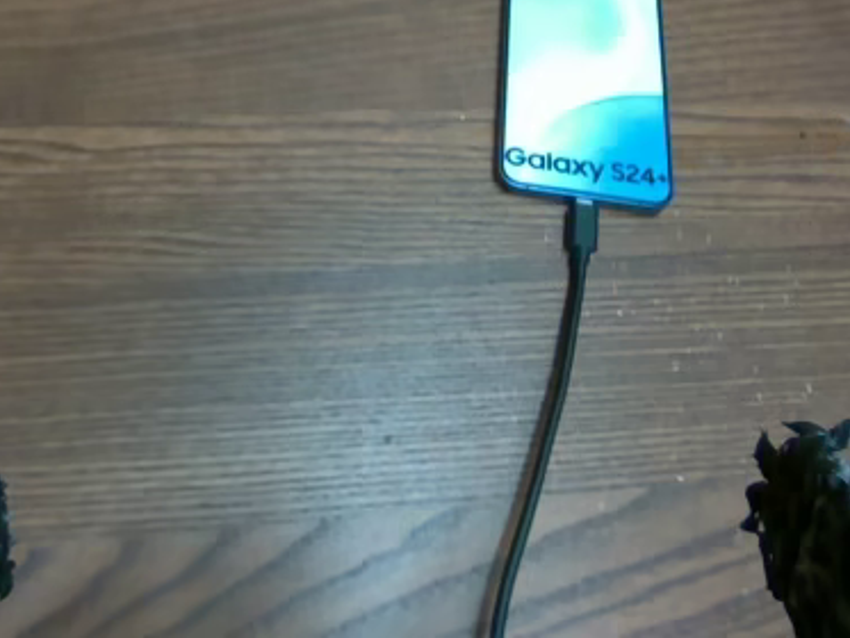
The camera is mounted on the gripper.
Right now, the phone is 11 in from the gripper tips.
